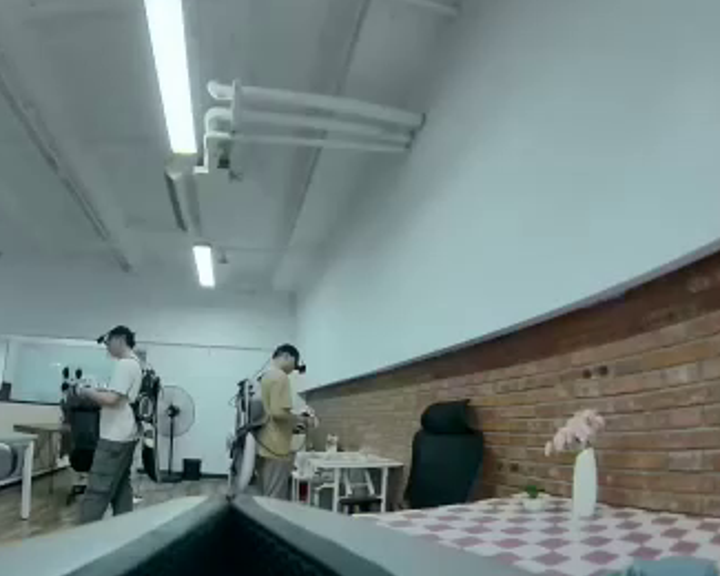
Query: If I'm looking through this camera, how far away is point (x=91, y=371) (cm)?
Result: 381.3 cm.
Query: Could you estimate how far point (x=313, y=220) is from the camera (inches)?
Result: 148.6 in.
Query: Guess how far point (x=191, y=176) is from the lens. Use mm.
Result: 2320 mm.
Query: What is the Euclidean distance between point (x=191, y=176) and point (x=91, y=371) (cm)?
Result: 377.9 cm.
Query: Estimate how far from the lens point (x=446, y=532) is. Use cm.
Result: 83.9 cm.
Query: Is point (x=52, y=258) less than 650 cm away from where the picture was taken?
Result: Yes.
